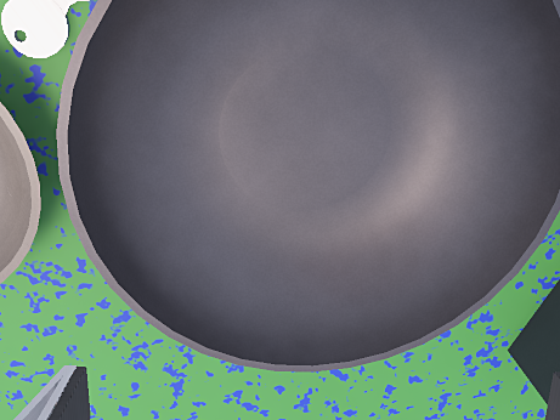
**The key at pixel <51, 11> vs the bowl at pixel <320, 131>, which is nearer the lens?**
The key

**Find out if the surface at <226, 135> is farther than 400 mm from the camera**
No

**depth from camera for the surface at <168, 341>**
About 239 mm

